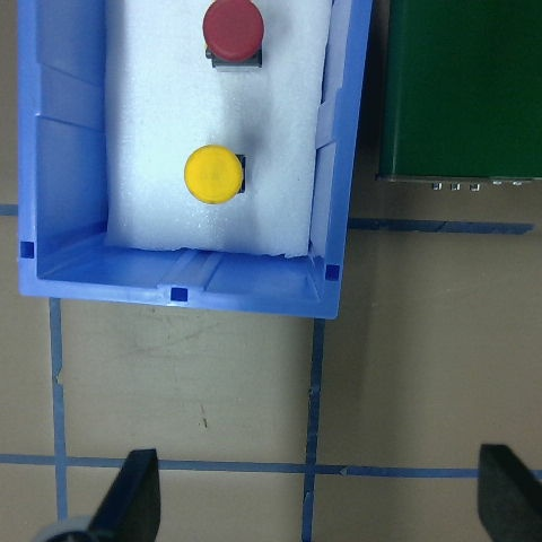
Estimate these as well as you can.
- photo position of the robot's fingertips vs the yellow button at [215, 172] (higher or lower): Lower.
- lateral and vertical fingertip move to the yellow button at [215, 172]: 52 mm to the left, 102 mm up.
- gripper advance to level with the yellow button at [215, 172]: 192 mm.
